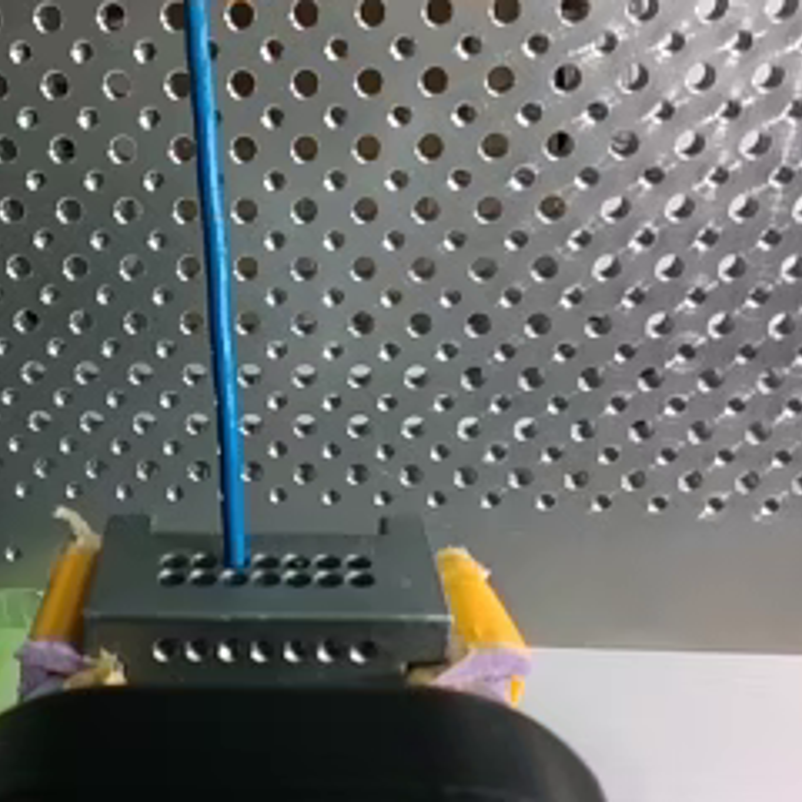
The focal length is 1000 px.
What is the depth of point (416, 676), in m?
0.114
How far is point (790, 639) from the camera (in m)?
0.396
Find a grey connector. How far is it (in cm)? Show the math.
Pixel: (262, 629)
Opposite edges: (89, 602), (443, 606)
Apparent size = √((443 - 89)² + (606 - 602)²) = 354 px
Actual size ≈ 4.0 cm
Depth = focal length · actual size / apparent size = 1000 · 4.0 / 354 = 11.3 cm
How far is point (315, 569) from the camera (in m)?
0.117
